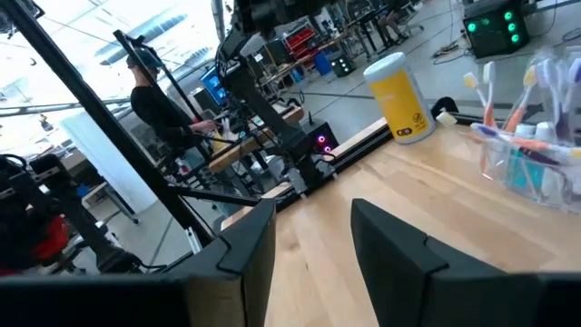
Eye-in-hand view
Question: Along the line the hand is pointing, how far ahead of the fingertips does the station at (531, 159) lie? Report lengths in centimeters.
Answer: 25.9

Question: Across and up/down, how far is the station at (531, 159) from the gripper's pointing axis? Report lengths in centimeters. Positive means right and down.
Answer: +30.2, +7.5

